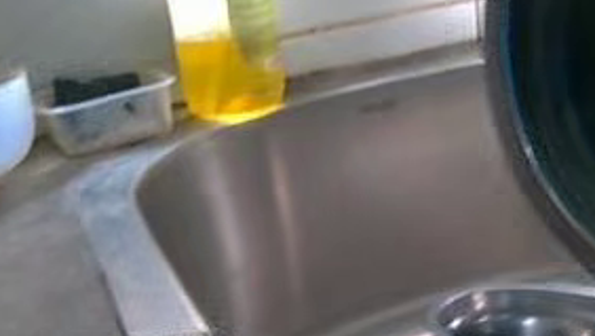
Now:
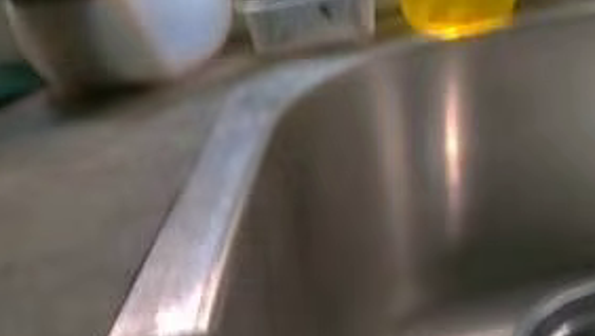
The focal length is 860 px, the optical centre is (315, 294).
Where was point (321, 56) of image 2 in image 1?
[131, 149]
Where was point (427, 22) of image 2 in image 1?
[214, 112]
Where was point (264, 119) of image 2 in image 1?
[126, 203]
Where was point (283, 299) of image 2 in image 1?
out of view
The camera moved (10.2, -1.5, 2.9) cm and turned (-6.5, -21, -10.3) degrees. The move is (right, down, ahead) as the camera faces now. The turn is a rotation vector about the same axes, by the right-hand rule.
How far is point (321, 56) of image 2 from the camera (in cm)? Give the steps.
Same point in image 1: (131, 149)
Lens distortion: small
With the camera's turn undone = (131, 149) rotated by (6.5, 21, 10.3) degrees = (487, 44)
Shift in x = 487 - 321 = 166 px
Pixels from centre = 487 - 315 = 172 px
Depth = (focal length * move right - pixels from centre * move ahead) / shift = (860 * 10.2 - 172 * 2.9) / 166 = (8772 - 498.8) / 166 = 8273.2 / 166 = 49.8 cm
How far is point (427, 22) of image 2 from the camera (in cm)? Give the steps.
Same point in image 1: (214, 112)
Lens distortion: small
With the camera's turn undone = (214, 112) rotated by (6.5, 21, 10.3) degrees = (581, 12)
Shift in x = 581 - 427 = 154 px
Pixels from centre = 581 - 315 = 266 px
Depth = (focal length * move right - pixels from centre * move ahead) / shift = (860 * 10.2 - 266 * 2.9) / 154 = (8772 - 771.4) / 154 = 8000.6 / 154 = 52.0 cm
